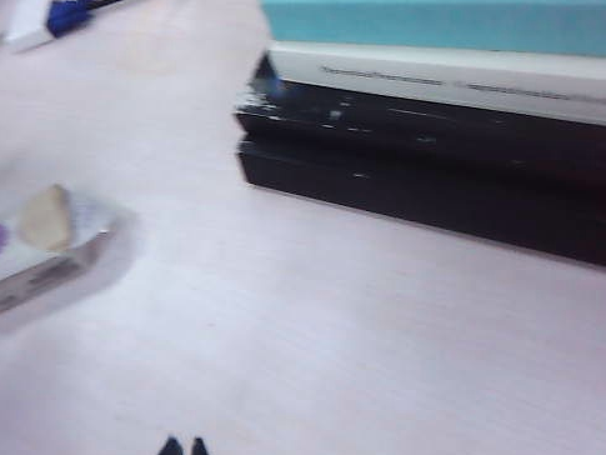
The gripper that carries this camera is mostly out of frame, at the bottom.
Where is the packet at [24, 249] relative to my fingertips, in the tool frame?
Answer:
left 12.0 centimeters / down 9.8 centimeters / forward 20.6 centimeters
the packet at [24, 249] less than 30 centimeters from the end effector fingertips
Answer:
yes
